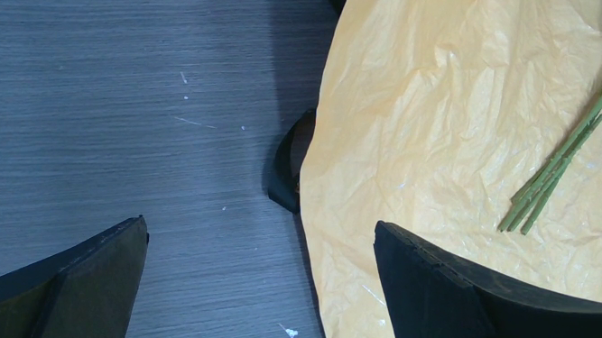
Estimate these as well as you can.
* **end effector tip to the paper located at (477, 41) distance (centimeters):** 30.8
